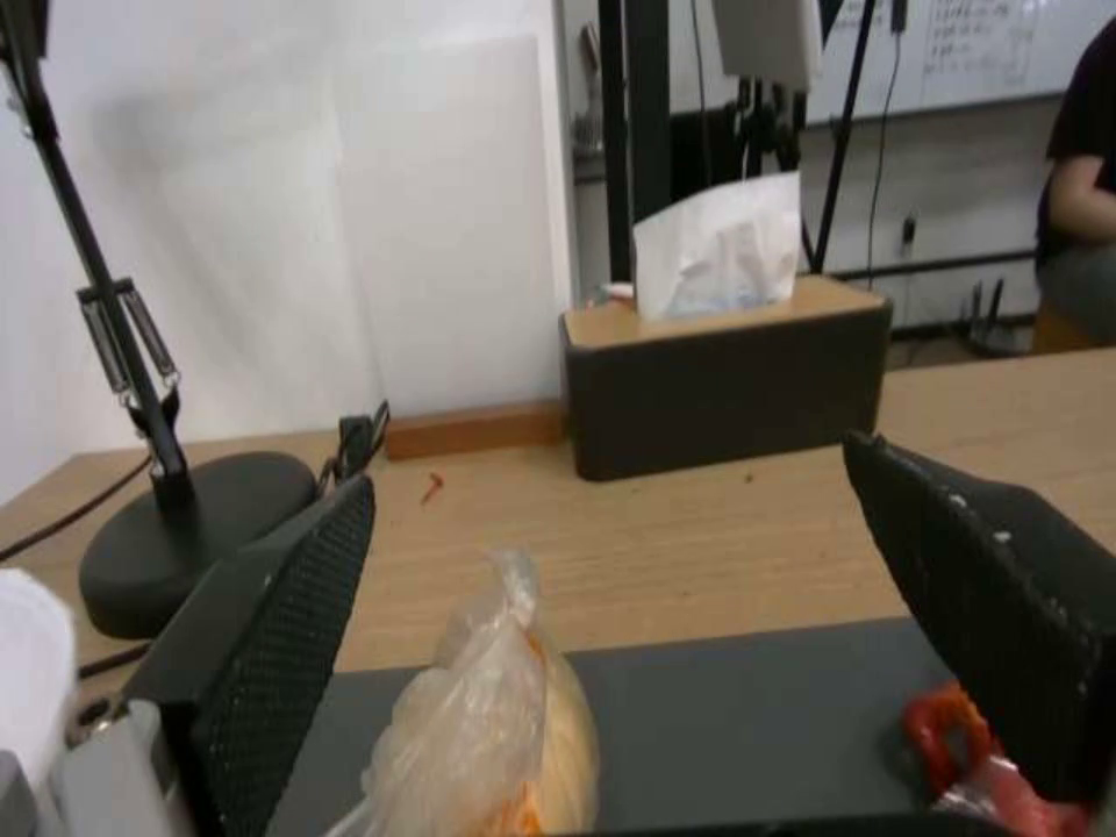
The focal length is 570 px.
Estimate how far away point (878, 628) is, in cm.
28.2
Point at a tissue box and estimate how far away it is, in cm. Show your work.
Location: (721, 372)
Opposite edges: (565, 398), (887, 353)
Span in pixels = sqrt((887 - 565)**2 + (398 - 353)**2) = 325 px
Real span ~ 23.8 cm
Distance from the camera = focal length * real span / span in pixels = 570 * 23.8 / 325 = 41.7 cm
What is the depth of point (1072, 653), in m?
0.067
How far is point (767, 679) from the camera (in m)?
0.267
